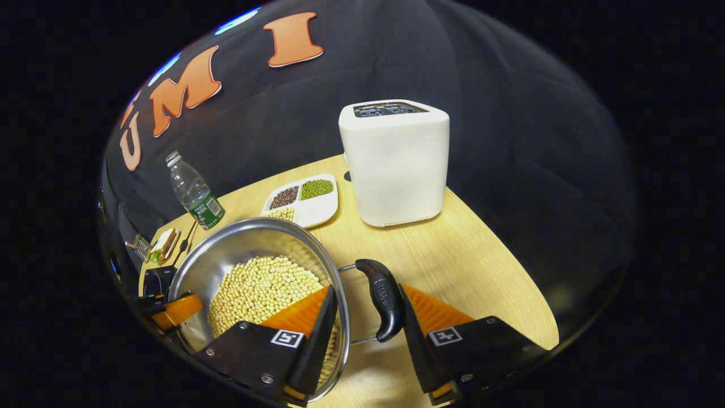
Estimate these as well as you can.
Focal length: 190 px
Find out if the spot at (244,247) is farther than 0.4 metres from the camera
True or false?
false
Let me know the depth of the spot at (502,130). Report lengths in metres. Number only.
0.379
Along the viewing direction, how far away is the spot at (438,242)? Report lengths in metres. Number only.
0.210
If I'm looking through this camera, how far away is the spot at (337,113)? Report lengths in metres. Number only.
0.473
How far off is the spot at (412,332) from whoever took this picture? Report lengths in metres. Number only.
0.076
How far into the scene is the spot at (496,200), counting from the camera? Report lengths in metres. Number only.
0.505
Where along the depth axis is the spot at (390,73), counting from the camera? Report lengths in metres. Number only.
0.411
how far is the spot at (390,73) from the spot at (438,242) in real life
Report lengths in metres. Number only.
0.563
